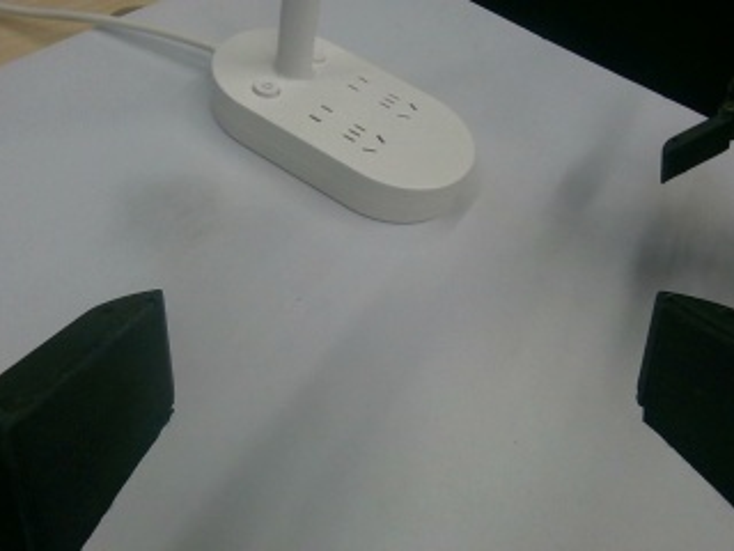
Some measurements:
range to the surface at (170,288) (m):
0.245
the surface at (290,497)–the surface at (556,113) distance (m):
0.357
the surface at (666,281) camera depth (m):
0.325
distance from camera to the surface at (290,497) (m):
0.204
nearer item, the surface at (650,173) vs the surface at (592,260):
surface at (592,260)
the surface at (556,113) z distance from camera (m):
0.410
